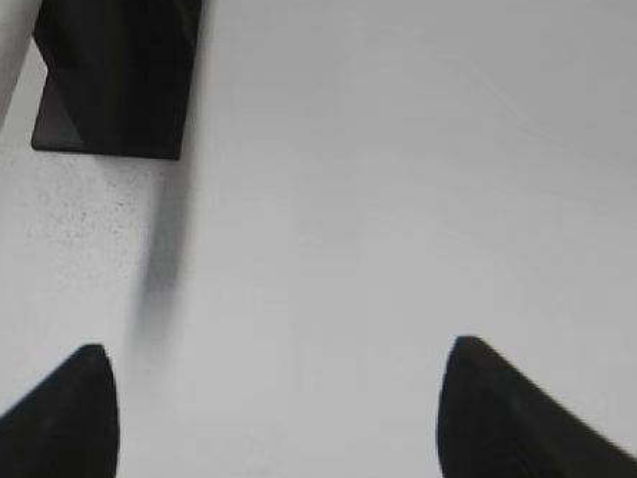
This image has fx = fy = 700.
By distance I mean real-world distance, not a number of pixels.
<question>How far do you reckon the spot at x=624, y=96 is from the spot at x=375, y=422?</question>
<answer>Looks like 9.2 inches.</answer>
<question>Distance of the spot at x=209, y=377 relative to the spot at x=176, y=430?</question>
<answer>approx 1.1 inches</answer>
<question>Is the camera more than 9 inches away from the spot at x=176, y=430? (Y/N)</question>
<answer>Y</answer>
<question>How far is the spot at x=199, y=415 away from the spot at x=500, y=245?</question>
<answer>Straight line: 6.8 inches.</answer>
